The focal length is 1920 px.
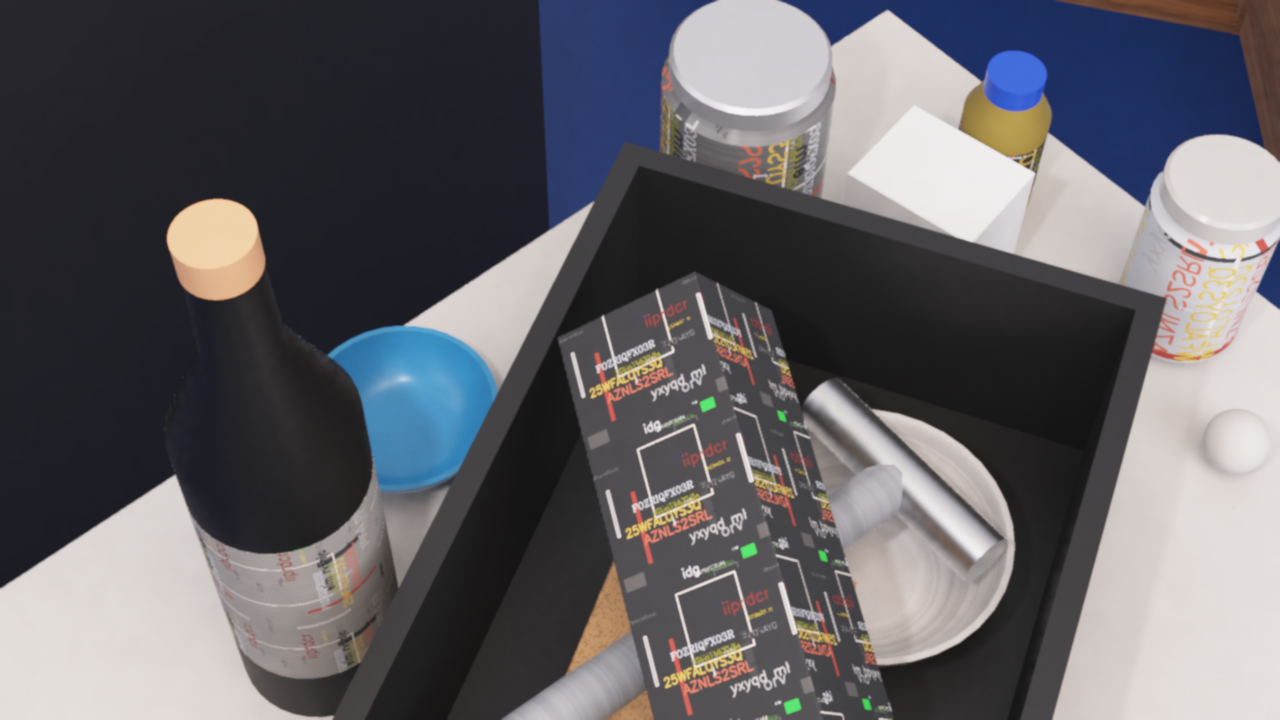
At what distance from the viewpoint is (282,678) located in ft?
2.75

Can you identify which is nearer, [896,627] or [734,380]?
[734,380]

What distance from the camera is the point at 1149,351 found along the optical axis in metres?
0.84

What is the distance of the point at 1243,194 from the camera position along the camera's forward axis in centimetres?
90.5

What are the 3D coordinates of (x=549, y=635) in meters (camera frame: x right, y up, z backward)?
(-0.042, -0.128, -0.891)

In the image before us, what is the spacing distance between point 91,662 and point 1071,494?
0.47 meters

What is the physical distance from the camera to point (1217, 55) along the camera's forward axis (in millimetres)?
2073

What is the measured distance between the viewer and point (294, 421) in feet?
2.31

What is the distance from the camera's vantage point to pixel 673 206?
917 millimetres

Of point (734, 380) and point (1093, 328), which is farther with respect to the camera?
point (1093, 328)

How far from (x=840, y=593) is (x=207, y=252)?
0.939 feet

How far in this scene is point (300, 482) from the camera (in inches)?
28.23

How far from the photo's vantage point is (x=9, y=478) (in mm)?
1441

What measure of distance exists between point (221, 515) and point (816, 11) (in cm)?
149.0

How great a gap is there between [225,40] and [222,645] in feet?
1.77

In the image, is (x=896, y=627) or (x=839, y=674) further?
(x=896, y=627)

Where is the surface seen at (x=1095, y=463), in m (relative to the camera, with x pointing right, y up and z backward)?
(0.192, -0.044, -0.809)
